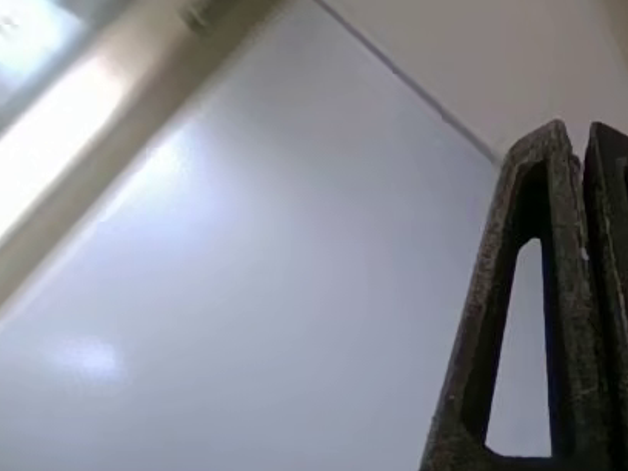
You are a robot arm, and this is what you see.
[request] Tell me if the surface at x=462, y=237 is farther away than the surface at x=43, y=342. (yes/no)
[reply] Yes.
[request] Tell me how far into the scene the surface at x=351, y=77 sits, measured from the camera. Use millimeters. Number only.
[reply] 778
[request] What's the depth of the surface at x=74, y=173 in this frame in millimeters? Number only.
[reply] 749
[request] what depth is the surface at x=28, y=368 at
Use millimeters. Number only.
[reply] 733
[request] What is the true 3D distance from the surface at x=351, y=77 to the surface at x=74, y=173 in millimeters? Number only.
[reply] 213
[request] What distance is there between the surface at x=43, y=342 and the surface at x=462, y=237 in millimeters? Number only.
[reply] 369
